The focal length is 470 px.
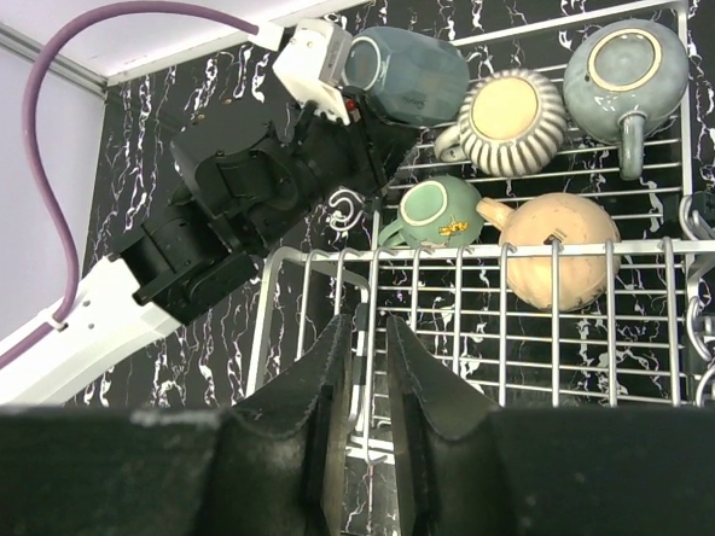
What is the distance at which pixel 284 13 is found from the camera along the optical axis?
0.742 m

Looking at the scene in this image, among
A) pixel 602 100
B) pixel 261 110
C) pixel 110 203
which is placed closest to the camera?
pixel 261 110

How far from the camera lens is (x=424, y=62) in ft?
1.312

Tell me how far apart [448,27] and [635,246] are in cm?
44.1

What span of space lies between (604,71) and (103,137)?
2.866 feet

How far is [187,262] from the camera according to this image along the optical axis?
0.355 metres

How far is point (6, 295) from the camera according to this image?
815mm

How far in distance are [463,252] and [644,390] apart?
0.274 metres

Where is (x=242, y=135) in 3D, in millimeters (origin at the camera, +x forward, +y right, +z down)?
(320, -78, -89)

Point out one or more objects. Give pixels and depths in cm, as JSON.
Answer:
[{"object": "rack", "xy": [465, 251], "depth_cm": 32.8}]

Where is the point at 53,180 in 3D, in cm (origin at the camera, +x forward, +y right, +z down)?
(89.2, -56.7, -16.4)

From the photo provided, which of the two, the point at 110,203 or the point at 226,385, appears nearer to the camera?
the point at 226,385

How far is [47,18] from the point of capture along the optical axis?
0.788 metres

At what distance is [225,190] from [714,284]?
17.33 inches

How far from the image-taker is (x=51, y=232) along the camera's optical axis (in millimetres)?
883

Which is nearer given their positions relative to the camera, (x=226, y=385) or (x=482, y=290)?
(x=482, y=290)

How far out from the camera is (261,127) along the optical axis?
1.056 ft

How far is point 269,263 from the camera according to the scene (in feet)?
1.193
